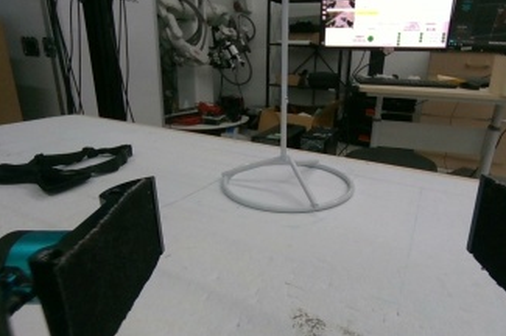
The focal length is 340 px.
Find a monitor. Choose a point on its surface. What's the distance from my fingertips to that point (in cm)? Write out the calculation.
Where the fingertips would meet: at (305, 196), depth ≈ 11.2 cm
Monitor: at (396, 19), depth ≈ 160.5 cm
Forward = object depth - fingertip depth = 160.5 - 11.2 = 149.3 cm
Right of the fingertips ≈ 54.9 cm
Down from the fingertips ≈ -75.6 cm
Straight-line distance = √(forward² + right² + down²) = √(149.3² + 54.9² + (-75.6)²) = 176.1 cm
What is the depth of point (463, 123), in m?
2.224
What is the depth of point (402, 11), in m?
1.588
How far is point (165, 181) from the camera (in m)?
0.356
